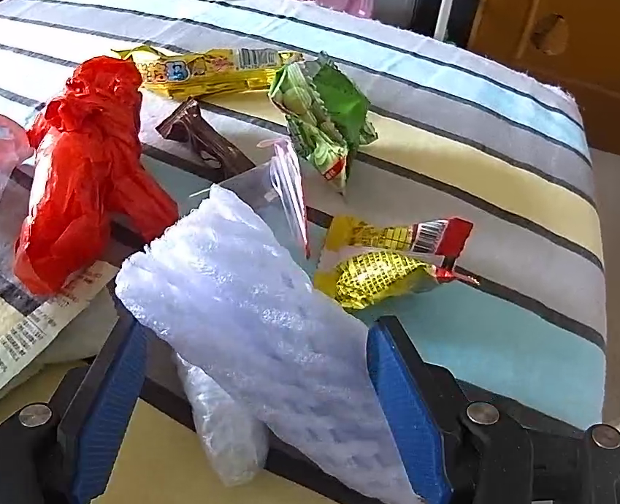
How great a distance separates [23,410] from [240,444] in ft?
0.209

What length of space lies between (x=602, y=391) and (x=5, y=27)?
0.520 m

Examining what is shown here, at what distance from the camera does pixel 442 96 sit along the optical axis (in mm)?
289

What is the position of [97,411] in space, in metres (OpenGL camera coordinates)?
(-0.040, -0.032, -0.076)

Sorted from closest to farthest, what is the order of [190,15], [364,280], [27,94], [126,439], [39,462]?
[39,462] < [126,439] < [364,280] < [27,94] < [190,15]

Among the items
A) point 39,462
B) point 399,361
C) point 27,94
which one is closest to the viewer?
point 39,462

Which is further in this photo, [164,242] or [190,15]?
[190,15]

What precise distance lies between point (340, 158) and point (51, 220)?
0.405ft

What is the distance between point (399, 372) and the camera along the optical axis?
9.6cm

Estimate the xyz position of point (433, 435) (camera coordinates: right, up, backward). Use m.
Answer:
(0.023, -0.033, -0.075)

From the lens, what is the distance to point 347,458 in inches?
4.44

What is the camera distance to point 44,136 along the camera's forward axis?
155 mm

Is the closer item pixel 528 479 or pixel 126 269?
pixel 528 479

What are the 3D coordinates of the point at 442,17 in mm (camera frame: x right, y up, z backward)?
(321, 528, -905)

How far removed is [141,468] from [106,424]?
56 millimetres

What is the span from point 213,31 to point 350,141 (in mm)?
204

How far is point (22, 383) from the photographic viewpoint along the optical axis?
13.0 cm

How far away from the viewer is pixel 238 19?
340 millimetres

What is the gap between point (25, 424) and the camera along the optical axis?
0.066 metres

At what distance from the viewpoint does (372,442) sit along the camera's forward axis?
113 millimetres

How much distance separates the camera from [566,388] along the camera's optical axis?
6.22 inches

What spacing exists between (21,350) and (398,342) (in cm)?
11.6

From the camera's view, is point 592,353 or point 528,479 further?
point 592,353
